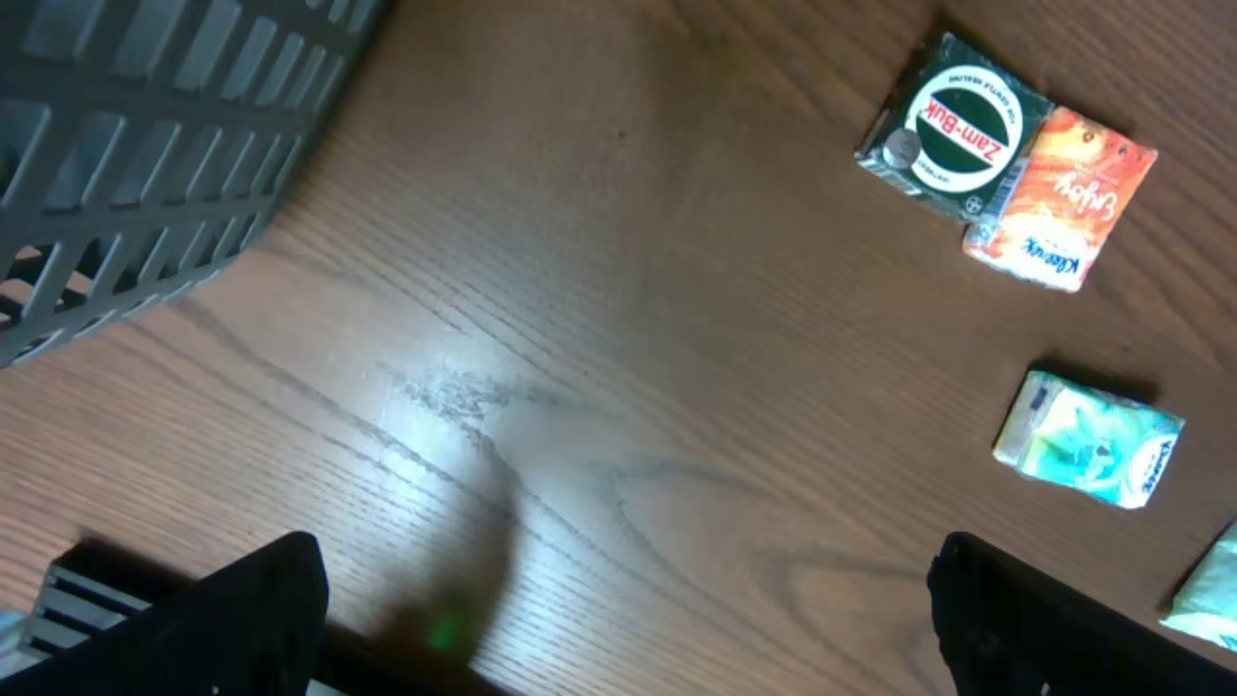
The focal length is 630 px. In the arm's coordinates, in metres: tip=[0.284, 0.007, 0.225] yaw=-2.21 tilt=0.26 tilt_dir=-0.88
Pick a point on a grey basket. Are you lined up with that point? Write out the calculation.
Grey basket: pixel (169, 93)
Spot straight below the gripper: (593, 322)
Gap right in the image: about -0.115 m
Gap up in the image: about 0.085 m
Image right, in the arm's axes = (cos(yaw), sin(yaw)) = (cos(-2.21), sin(-2.21)) = (-0.597, -0.803)
Image up, in the arm's axes = (-sin(yaw), cos(yaw)) = (0.803, -0.597)
Move = gap right * image right + gap up * image up = -0.115 * (-0.597, -0.803) + 0.085 * (0.803, -0.597) = (0.137, 0.042) m
Target = tip + move = (0.284, 0.007) + (0.137, 0.042) = (0.421, 0.049) m
Distance to move = sqrt(0.137^2 + 0.042^2) = 0.143 m
Lined up (within 0.02 m)? 0.143 >= 0.02, so no
